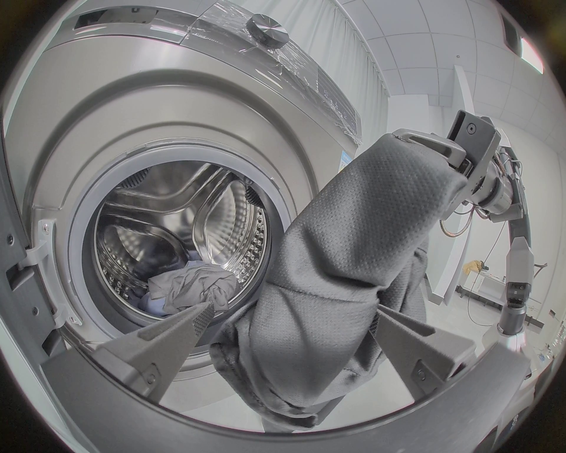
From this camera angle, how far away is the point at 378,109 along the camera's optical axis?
161.6 centimetres

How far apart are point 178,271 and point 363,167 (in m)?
0.421

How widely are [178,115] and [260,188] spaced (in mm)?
128

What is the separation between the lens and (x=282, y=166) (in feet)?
0.699

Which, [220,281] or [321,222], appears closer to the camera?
[321,222]

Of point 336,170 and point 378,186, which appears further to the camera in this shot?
point 336,170

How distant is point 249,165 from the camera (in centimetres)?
17.5

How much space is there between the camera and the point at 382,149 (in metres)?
0.080

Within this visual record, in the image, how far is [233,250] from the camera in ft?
1.808

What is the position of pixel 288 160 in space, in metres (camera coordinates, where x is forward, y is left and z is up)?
(0.214, -0.009, 0.097)

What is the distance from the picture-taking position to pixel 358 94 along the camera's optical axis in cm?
121.3

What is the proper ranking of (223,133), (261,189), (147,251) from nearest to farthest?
1. (223,133)
2. (261,189)
3. (147,251)

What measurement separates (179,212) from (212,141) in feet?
1.026

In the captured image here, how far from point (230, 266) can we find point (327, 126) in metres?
0.521

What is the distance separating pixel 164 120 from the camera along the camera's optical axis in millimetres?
106

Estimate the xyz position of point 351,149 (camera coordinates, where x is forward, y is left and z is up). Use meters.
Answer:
(0.305, -0.156, 0.174)

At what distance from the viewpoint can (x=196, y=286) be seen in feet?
0.839

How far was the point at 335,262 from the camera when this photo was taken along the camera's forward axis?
3.18 inches

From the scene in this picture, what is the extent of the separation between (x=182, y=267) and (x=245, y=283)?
0.828 feet

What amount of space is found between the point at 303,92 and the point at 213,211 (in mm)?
392

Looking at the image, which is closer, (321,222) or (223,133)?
(321,222)

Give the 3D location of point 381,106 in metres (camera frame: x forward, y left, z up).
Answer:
(1.667, -1.481, 1.802)

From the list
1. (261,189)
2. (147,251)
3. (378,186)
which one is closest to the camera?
(378,186)
